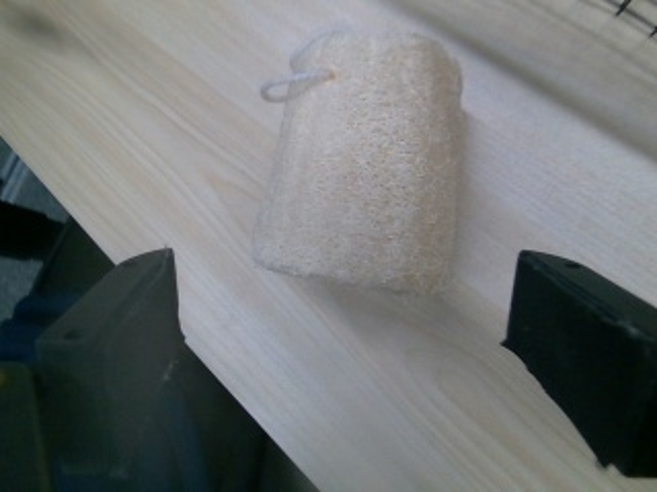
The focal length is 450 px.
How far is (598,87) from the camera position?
0.163m

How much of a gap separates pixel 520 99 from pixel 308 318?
0.122m

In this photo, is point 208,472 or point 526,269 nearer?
point 526,269

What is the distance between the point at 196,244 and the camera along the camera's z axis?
0.220m

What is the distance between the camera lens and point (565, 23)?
0.549 ft

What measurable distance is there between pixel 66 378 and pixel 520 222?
156mm

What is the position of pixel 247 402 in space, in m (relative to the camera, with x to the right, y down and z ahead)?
(-0.038, 0.073, 0.206)

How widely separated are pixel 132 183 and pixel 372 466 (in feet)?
0.603

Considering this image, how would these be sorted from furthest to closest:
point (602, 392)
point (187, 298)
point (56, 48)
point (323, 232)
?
point (56, 48) > point (187, 298) > point (323, 232) > point (602, 392)

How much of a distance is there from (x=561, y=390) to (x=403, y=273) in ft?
0.167

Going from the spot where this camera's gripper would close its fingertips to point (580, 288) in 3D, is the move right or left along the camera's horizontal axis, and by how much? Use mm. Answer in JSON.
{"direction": "right", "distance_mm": 43}

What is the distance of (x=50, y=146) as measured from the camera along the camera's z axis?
0.852 feet

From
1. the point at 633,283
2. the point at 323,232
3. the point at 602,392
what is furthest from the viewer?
the point at 633,283

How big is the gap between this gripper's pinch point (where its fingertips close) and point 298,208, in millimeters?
28

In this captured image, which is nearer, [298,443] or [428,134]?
[428,134]

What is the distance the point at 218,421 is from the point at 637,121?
22.4 cm

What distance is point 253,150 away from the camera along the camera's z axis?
21.1 centimetres

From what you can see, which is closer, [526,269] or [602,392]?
[602,392]

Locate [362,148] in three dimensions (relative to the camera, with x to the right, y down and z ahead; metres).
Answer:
(0.010, -0.028, 0.130)

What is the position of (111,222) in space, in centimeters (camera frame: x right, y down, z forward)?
(-12.0, -1.3, 24.0)

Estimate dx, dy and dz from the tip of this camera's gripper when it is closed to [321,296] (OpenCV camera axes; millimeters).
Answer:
(-6, 16, 83)

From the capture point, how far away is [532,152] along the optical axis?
6.68 inches

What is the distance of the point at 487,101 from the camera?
0.176 m

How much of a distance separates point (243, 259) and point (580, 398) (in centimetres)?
15.6

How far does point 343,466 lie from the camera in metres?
0.189

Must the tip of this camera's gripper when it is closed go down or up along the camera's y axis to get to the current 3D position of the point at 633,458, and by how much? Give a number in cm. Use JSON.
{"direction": "down", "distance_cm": 2.6}

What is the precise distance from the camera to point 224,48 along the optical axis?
21.9 cm
